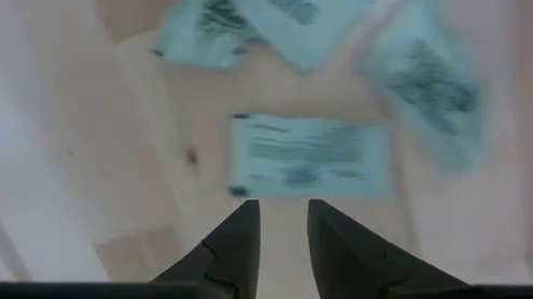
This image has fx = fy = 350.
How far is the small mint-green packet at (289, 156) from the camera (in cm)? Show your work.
Physical span ≈ 5.8 cm
Edges: (233, 156), (389, 156)
Apparent span = 389 - 233 = 156 px
Distance = focal length × physical span / apparent span = 350 × 5.8 / 156 = 13.0 cm
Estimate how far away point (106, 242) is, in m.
0.145
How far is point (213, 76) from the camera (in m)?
0.123
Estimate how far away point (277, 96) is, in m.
0.124
